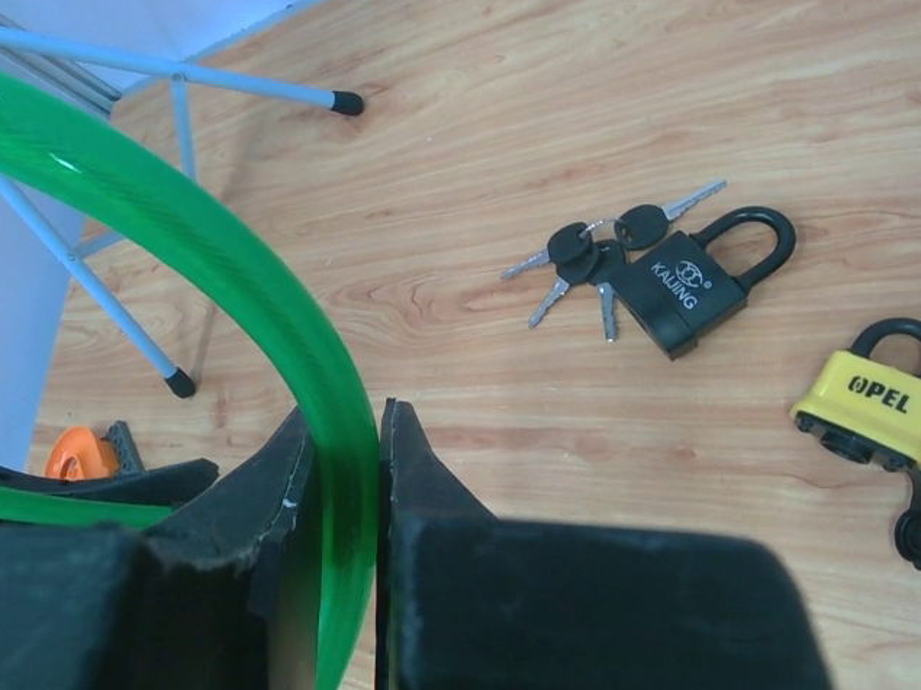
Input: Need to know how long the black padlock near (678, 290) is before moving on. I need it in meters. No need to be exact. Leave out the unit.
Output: 0.09
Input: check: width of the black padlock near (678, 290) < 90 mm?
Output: Yes
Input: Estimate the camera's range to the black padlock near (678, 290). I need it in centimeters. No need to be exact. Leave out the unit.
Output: 32
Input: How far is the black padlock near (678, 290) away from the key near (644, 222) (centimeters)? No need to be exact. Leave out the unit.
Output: 6
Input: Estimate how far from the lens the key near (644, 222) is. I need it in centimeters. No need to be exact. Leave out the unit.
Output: 36
